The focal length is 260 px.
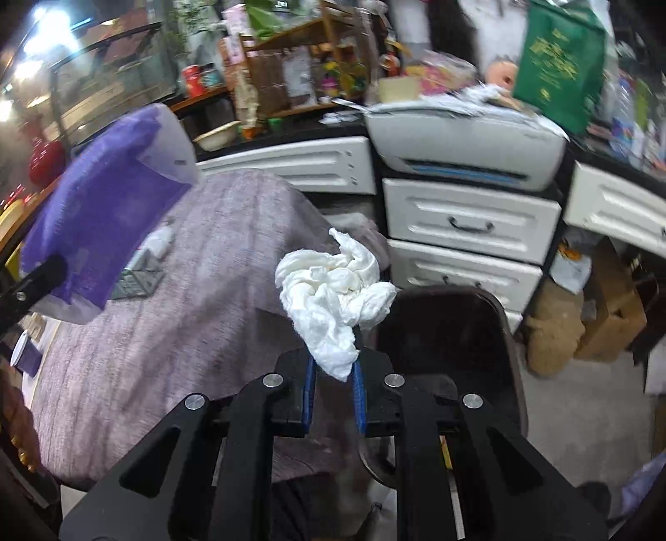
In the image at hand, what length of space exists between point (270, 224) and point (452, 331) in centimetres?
36.2

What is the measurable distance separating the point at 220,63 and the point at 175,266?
1144 millimetres

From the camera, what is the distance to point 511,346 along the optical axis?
0.280 meters

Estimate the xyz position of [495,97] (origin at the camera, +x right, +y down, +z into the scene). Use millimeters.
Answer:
(344, -366, 369)

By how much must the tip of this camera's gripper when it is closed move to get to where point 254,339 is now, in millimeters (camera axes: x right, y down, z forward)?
(-70, 24, 80)

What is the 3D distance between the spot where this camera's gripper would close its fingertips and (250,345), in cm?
10.9

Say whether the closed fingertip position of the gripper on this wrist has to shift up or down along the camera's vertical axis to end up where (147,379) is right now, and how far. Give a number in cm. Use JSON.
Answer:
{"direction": "down", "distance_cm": 6.1}

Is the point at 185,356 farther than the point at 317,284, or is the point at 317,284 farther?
the point at 185,356

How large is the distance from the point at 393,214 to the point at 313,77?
535mm

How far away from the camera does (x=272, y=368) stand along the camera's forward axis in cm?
22.7

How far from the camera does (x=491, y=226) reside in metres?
0.509

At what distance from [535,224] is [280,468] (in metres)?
0.665

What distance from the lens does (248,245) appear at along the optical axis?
28.8 centimetres

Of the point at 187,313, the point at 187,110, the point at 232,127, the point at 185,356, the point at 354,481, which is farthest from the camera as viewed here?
the point at 187,110

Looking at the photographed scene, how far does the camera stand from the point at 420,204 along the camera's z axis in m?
0.577

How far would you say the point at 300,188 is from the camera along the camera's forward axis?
2.342 ft

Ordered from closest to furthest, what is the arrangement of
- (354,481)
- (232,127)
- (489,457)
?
(489,457)
(354,481)
(232,127)

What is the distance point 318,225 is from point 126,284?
0.289 metres

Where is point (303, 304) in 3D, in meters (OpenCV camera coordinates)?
(-0.013, 0.014, 0.105)

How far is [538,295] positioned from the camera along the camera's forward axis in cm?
55.4

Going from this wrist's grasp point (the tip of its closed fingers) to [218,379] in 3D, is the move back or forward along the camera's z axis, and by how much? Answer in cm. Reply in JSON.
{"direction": "forward", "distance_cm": 4.8}

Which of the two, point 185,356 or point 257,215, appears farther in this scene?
point 257,215

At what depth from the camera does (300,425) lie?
0.208ft

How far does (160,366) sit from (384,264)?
0.638 metres

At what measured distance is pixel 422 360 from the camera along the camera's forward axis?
0.516m

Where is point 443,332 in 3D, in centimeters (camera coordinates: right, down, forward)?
(20.5, 11.7, 43.9)

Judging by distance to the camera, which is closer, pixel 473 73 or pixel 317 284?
pixel 317 284
